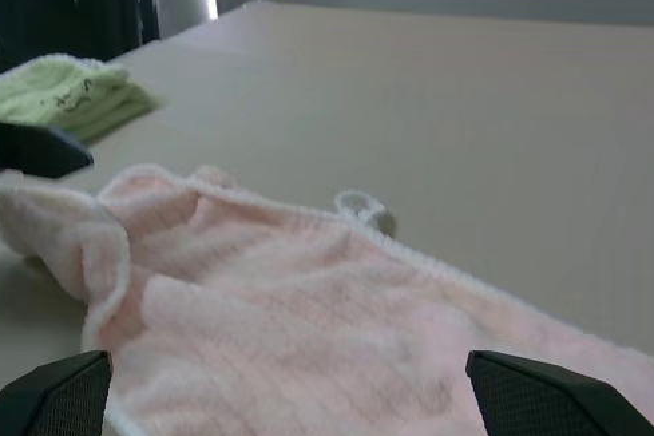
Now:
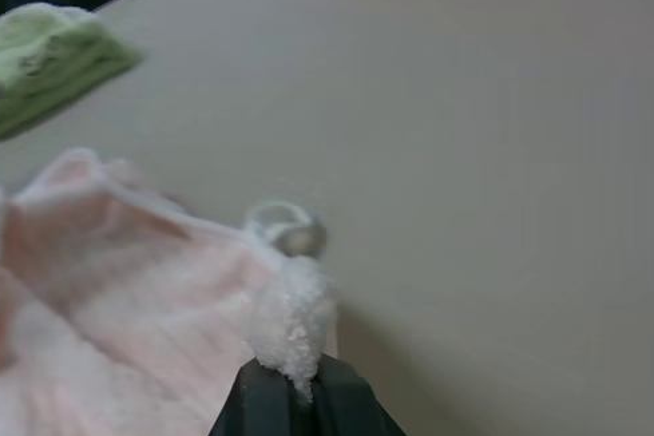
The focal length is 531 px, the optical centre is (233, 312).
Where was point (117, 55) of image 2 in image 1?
[140, 99]
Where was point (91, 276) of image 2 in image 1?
[198, 257]
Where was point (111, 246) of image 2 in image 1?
[206, 235]
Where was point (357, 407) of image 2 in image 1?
on the gripper
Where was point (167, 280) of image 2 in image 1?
[273, 255]
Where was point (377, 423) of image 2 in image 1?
on the gripper
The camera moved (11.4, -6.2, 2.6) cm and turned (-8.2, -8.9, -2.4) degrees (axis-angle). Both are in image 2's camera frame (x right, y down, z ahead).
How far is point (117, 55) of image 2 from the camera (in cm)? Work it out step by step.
In image 1: (140, 99)
Lens distortion: small
Corrected for the turn = (140, 99) rotated by (8.2, 8.9, 2.4) degrees = (231, 6)
Parallax in x = 231 - 117 = 114 px
Pixels from centre = 231 - 233 = -2 px
Depth = (focal length · move right - pixels from centre · move ahead) / parallax = (531 · 11.4 - (-2) · 2.6) / 114 = (6053.4 - (-5.2)) / 114 = 6058.6 / 114 = 53.1 cm
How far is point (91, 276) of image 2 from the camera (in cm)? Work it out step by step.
In image 1: (198, 257)
Lens distortion: small
Corrected for the turn = (198, 257) rotated by (8.2, 8.9, 2.4) degrees = (285, 178)
Parallax in x = 285 - 91 = 194 px
Pixels from centre = 285 - 233 = 52 px
Depth = (focal length · move right - pixels from centre · move ahead) / parallax = (531 · 11.4 - 52 · 2.6) / 194 = (6053.4 - 135.2) / 194 = 5918.2 / 194 = 30.5 cm
